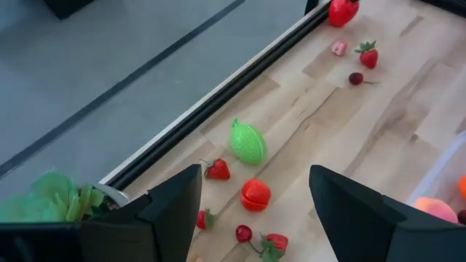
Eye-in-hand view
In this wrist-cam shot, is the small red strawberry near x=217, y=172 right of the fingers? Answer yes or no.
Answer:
No
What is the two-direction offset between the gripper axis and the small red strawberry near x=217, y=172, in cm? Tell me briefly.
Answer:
Move the gripper 3.7 cm left and 11.9 cm down.
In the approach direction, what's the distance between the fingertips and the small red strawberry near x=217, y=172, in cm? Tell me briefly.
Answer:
Still 21.5 cm.
